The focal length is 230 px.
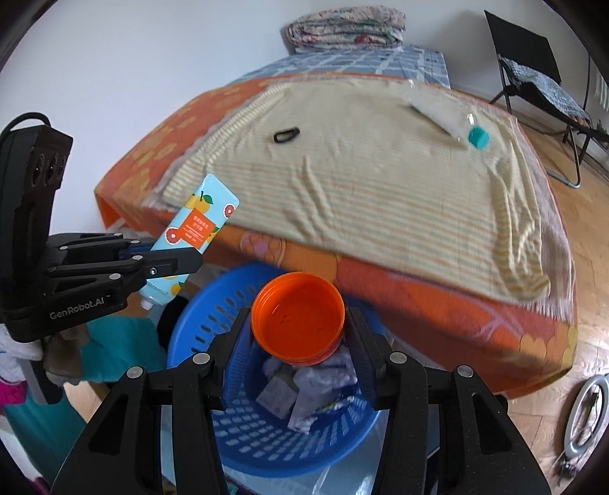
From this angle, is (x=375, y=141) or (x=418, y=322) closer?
(x=418, y=322)

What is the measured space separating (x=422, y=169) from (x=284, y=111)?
0.285 metres

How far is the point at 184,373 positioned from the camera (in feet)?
0.216

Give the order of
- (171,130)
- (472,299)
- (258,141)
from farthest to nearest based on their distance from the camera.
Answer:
(171,130)
(258,141)
(472,299)

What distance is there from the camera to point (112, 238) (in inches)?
5.49

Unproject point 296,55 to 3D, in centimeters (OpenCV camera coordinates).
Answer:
(-2.3, -125.6, 109.1)

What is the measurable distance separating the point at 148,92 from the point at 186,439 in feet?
3.436

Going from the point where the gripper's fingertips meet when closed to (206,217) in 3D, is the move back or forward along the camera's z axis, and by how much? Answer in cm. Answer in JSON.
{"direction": "forward", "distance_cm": 2.5}

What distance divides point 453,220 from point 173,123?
2.734 ft

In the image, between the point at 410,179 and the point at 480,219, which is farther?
the point at 410,179

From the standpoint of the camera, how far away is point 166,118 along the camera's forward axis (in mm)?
728

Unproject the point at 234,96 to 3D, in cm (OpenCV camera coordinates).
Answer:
(-20.7, -49.4, 59.8)

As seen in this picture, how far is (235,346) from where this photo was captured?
0.284ft

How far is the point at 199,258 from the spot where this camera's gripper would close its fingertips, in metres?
0.083

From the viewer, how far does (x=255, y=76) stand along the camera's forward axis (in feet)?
2.760

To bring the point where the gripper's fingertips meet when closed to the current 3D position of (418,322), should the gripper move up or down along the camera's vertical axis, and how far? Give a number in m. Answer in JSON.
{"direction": "down", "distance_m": 0.022}

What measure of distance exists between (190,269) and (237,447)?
0.213 meters

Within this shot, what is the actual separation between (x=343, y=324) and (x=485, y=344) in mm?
151

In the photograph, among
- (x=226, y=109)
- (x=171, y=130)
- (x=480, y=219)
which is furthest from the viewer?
(x=171, y=130)

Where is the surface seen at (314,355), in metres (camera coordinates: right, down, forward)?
(0.007, 0.045, 0.097)

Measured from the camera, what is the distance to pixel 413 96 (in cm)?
35.6

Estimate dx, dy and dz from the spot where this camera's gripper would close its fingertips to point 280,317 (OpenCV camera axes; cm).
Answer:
(-1.2, -0.2, -0.7)

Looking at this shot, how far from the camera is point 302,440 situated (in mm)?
254

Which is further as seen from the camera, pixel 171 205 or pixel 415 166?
pixel 171 205

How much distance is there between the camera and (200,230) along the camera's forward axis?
15.5cm

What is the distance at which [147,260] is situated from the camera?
4.84 inches

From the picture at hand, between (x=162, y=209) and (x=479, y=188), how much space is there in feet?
1.432
